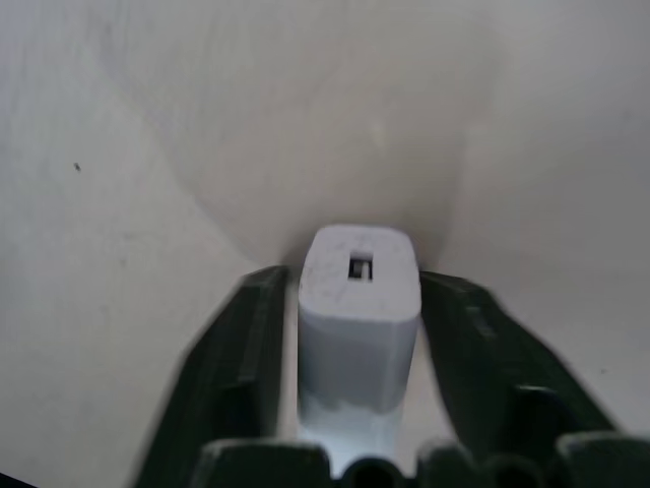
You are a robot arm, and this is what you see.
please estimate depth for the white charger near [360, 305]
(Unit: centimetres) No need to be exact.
8 cm
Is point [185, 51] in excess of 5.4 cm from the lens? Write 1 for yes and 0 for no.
1
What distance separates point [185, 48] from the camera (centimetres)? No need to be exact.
8 cm
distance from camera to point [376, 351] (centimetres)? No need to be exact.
8 cm
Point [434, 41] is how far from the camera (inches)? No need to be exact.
3 in
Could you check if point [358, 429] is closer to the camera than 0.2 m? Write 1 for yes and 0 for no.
1
